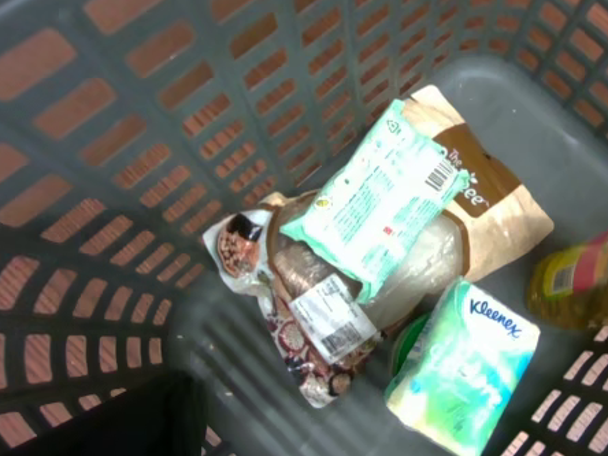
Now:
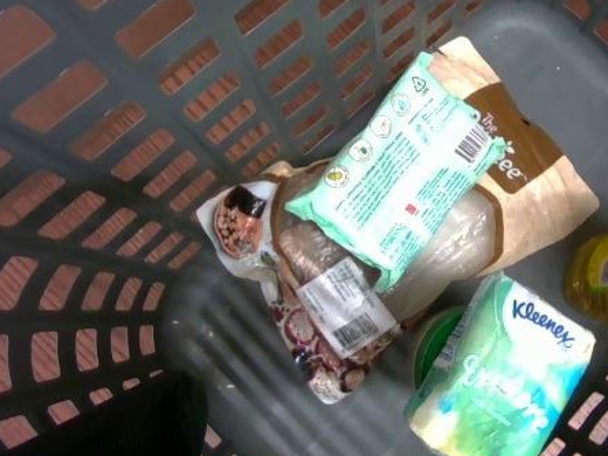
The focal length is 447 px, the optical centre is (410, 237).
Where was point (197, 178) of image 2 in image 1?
[205, 206]
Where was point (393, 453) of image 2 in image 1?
[377, 452]
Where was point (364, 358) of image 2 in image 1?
[349, 363]
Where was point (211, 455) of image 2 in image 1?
[212, 452]
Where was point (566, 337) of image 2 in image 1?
[514, 329]
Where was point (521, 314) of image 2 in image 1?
[476, 310]
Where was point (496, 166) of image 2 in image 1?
[461, 194]
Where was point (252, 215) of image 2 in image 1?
[250, 239]
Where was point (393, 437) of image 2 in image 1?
[377, 437]
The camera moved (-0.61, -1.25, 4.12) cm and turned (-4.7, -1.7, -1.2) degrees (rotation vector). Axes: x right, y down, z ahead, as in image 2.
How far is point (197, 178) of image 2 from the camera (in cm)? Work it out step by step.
Match in image 1: (205, 206)
Lens distortion: small
Corrected for the turn = (205, 206) rotated by (4.7, 1.7, 1.2) degrees = (220, 165)
Disparity in x = 220 - 197 = 23 px
Pixels from centre = 220 - 410 = -190 px
Depth = (focal length · move right - pixels from centre · move ahead) / disparity = (447 · (-0.61) - (-190) · 4.12) / 23 = (-272.67 - (-782.8)) / 23 = 510.13 / 23 = 22.2 cm
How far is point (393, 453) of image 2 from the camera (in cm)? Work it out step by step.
Match in image 1: (377, 452)
Lens distortion: small
Corrected for the turn = (377, 452) rotated by (4.7, 1.7, 1.2) degrees = (387, 408)
Disparity in y = 408 - 453 = -45 px
Pixels from centre = 408 - 237 = 171 px
Depth = (focal length · move down - pixels from centre · move ahead) / disparity = (447 · (-1.25) - 171 · 4.12) / (-45) = (-558.75 - 704.52) / (-45) = -1263.27 / (-45) = 28.1 cm
